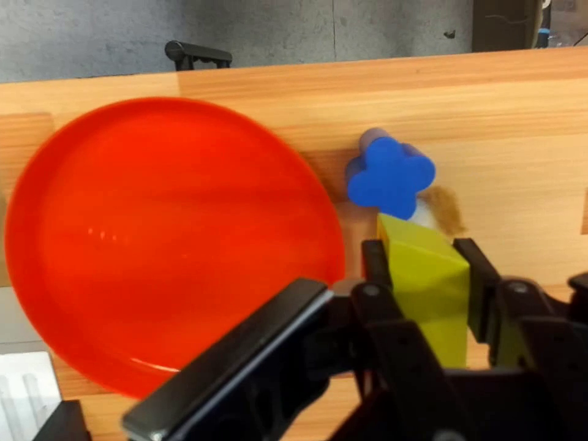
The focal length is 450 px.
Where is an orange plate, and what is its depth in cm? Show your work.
Location: (164, 244)
Endpoints: (24, 310), (290, 149)
Size in the image = √((290 - 24)² + (310 - 149)²) = 311 px
True size ≈ 17.9 cm
Depth = focal length · true size / size in the image = 450 · 17.9 / 311 = 25.9 cm
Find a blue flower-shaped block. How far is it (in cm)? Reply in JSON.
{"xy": [391, 175], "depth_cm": 21.7}
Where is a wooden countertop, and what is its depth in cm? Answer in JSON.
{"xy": [537, 122], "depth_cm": 25.6}
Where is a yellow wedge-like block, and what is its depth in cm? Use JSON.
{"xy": [429, 293], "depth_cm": 14.9}
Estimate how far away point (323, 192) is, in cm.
24.0
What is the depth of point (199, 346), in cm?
28.5
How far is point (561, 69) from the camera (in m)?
0.247
